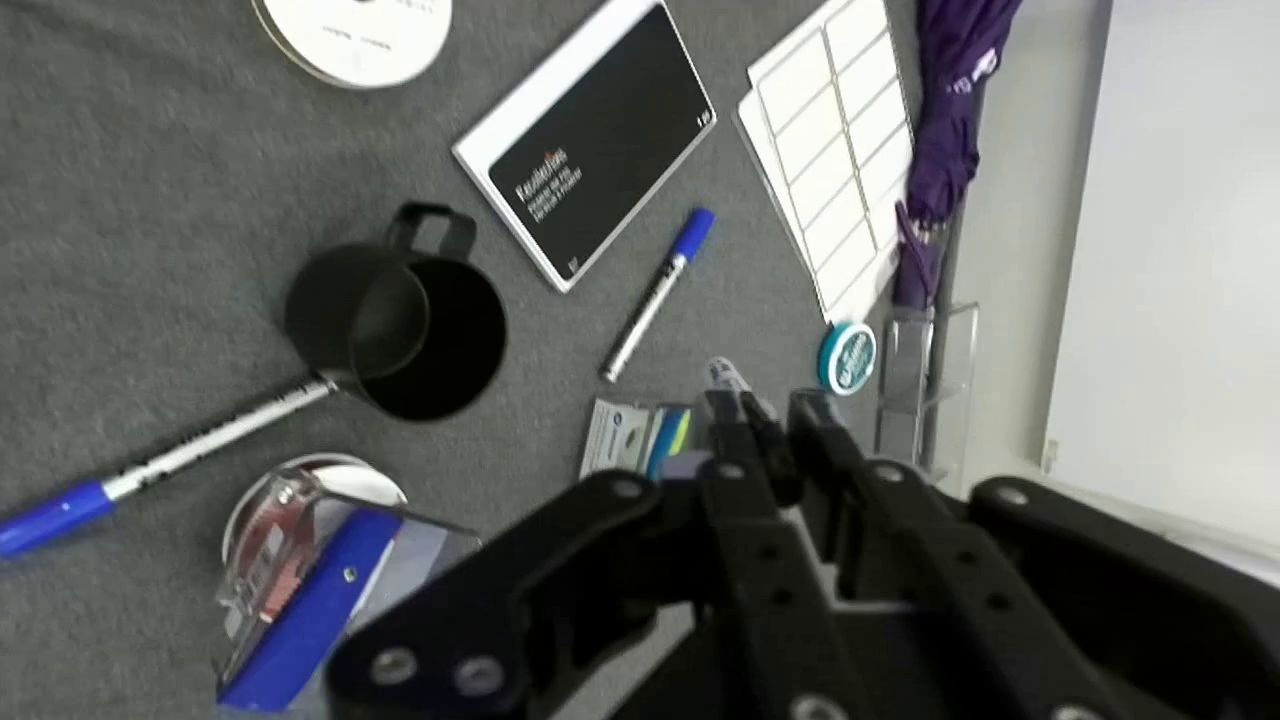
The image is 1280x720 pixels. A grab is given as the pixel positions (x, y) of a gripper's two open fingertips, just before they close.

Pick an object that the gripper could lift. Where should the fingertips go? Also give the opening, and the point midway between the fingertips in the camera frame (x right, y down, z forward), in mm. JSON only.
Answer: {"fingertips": [[327, 383], [390, 237]], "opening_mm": 90, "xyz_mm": [-159, -30, 417]}

